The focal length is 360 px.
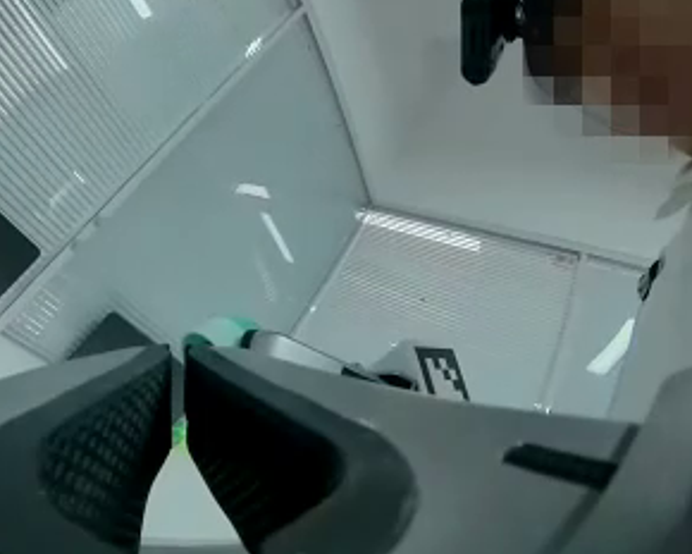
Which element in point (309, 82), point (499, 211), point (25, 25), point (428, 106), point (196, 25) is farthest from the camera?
point (499, 211)

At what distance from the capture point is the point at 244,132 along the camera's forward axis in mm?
1203

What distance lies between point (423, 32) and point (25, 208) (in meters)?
1.803

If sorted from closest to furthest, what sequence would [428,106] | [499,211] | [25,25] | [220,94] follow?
[25,25] < [220,94] < [428,106] < [499,211]

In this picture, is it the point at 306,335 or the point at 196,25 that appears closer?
the point at 196,25

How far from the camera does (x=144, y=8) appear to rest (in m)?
0.700

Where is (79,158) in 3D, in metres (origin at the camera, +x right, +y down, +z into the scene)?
(-0.659, -0.282, 0.707)

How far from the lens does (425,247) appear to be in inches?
83.89

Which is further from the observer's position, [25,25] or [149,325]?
[149,325]

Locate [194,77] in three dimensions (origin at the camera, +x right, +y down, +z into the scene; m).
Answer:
(-0.431, -0.614, 0.933)

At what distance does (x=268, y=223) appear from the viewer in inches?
58.61

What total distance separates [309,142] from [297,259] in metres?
0.556

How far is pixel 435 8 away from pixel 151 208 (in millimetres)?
1531

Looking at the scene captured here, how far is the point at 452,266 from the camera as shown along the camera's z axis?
204.8 centimetres

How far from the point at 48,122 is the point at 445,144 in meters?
1.873

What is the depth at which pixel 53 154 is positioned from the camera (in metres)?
0.639

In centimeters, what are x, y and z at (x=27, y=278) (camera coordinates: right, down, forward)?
(-78.0, 5.4, 68.6)

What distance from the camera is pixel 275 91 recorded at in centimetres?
128.1

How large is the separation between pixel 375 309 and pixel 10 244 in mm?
1673

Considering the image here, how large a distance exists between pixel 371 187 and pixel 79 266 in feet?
5.755

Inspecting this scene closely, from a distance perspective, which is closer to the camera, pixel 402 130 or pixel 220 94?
pixel 220 94

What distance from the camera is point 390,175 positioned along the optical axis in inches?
87.37

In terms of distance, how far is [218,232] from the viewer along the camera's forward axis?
125.6 cm
